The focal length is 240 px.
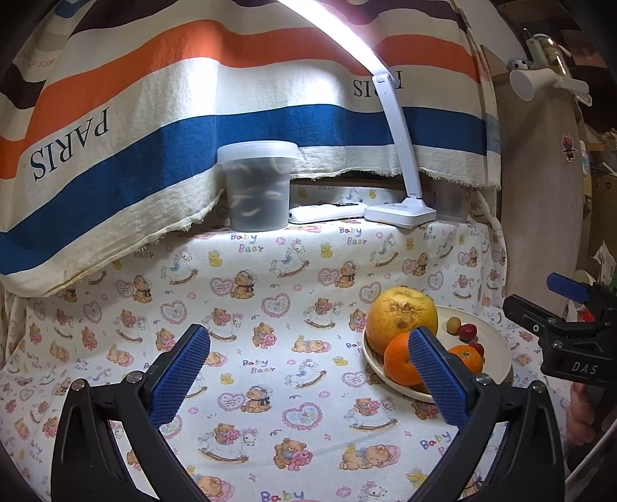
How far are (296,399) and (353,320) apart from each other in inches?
5.91

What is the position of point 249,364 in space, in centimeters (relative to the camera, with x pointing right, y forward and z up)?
(-6.8, 25.5, -12.6)

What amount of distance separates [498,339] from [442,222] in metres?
0.220

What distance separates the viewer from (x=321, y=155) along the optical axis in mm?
314

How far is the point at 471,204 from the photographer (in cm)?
41.5

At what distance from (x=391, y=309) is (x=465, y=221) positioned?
285 millimetres

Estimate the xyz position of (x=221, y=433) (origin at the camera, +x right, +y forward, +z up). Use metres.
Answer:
(-0.075, 0.156, -0.153)

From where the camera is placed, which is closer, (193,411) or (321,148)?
(193,411)

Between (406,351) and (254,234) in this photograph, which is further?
(254,234)

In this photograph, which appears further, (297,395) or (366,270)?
(366,270)

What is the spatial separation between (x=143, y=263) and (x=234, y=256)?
0.374 feet

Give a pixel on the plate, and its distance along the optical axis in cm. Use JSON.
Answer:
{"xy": [498, 344], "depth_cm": 21.6}

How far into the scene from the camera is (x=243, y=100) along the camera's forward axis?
0.282 metres

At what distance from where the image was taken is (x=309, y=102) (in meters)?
0.284

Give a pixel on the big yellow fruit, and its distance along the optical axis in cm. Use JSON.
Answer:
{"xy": [401, 315], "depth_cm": 22.6}

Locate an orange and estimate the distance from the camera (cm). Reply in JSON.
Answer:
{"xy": [399, 359], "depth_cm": 17.6}

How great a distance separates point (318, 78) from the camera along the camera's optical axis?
0.270 metres

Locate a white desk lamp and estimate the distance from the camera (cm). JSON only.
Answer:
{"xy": [401, 211], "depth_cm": 30.9}

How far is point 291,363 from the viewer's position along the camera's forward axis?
10.22 inches

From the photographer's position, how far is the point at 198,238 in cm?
25.0

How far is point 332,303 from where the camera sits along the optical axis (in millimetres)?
310

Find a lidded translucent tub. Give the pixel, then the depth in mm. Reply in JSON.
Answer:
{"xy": [257, 185], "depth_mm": 262}
